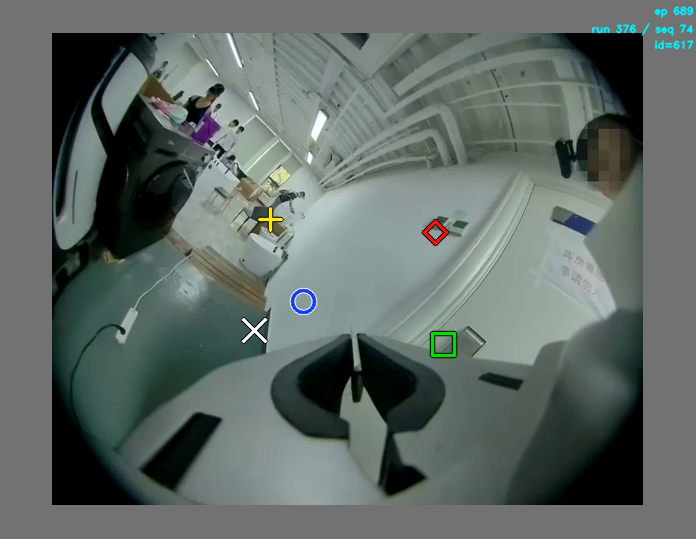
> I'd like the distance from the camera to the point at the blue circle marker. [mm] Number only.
992
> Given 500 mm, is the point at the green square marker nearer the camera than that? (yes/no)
yes
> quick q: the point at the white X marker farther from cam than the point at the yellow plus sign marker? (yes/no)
no
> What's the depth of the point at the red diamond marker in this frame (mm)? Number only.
617
